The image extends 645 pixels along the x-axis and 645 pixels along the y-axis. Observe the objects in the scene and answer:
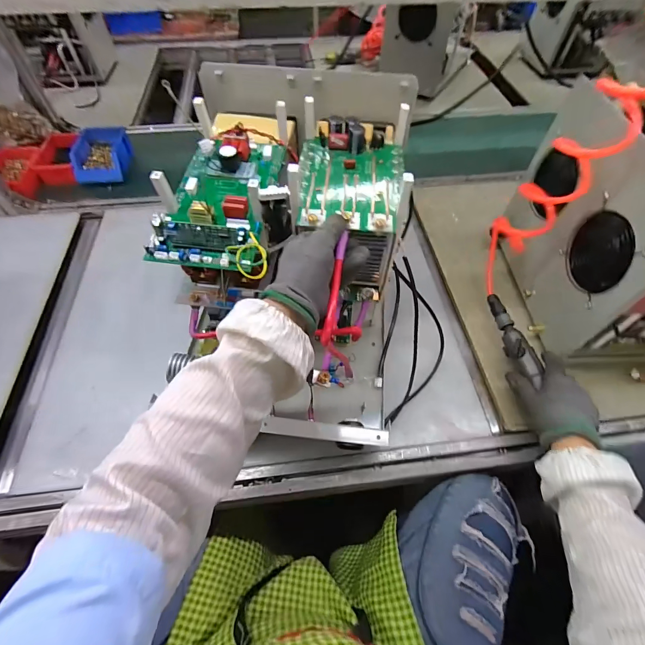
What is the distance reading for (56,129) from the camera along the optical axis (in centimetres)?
88.5

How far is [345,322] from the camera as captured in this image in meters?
0.61

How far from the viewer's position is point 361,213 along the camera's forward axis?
16.26 inches

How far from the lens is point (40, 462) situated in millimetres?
504

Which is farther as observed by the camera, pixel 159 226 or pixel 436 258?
pixel 436 258

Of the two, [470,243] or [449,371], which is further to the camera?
[470,243]

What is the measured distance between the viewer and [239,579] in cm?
51.7

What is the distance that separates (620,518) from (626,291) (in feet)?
0.88

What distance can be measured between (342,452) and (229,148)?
44.8cm

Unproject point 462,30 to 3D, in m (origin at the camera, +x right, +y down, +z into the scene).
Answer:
(0.469, -0.982, 1.157)

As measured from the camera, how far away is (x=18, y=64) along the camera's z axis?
2.594 feet

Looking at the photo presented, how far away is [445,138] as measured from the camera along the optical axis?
1002 millimetres

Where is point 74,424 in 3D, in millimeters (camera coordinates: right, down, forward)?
(-383, 157, 531)

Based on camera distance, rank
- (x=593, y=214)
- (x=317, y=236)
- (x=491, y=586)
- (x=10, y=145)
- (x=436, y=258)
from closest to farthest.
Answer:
(x=317, y=236) < (x=491, y=586) < (x=593, y=214) < (x=436, y=258) < (x=10, y=145)

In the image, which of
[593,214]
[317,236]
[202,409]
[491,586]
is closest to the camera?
[202,409]

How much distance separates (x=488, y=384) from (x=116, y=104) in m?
1.31

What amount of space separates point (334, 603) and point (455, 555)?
0.597ft

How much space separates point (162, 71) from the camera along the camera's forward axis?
126.2cm

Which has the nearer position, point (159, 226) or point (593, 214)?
point (159, 226)

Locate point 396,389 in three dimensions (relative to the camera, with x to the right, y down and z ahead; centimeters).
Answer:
(11.4, 10.4, 53.2)

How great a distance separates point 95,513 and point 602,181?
0.66 metres

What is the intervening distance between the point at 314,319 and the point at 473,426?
0.34m

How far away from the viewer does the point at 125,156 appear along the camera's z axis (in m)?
0.87
